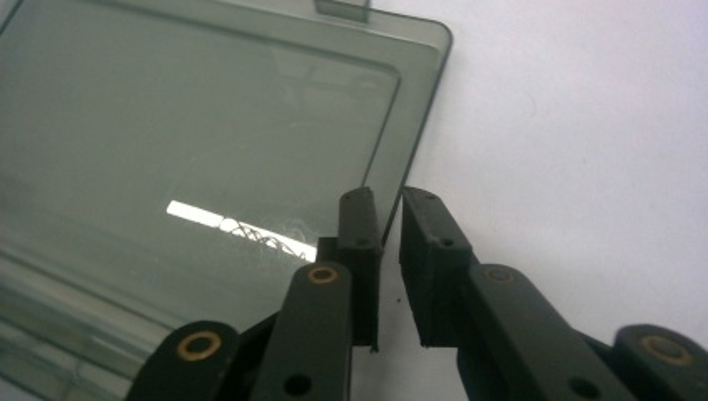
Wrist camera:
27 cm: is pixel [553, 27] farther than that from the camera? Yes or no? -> no
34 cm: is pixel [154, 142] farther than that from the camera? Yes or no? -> no
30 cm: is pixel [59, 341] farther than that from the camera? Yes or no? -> no
